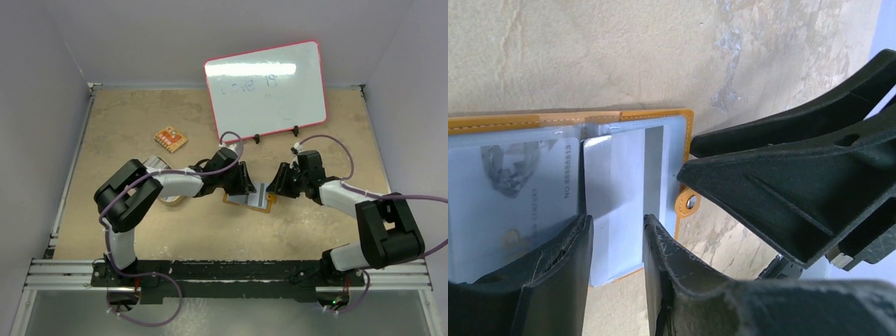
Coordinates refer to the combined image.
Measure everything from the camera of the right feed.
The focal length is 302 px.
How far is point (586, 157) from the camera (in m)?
0.140
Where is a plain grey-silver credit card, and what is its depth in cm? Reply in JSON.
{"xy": [615, 189], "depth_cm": 16.0}
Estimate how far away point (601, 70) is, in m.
0.143
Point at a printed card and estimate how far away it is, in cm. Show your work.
Location: (507, 189)
Endpoints: (450, 214), (576, 203)
Size in pixels = sqrt((576 - 450)**2 + (214 - 203)**2) = 126 px
True size ~ 5.2 cm
Distance = focal length * true size / size in pixels = 302 * 5.2 / 126 = 12.5 cm
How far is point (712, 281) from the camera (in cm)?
7.0
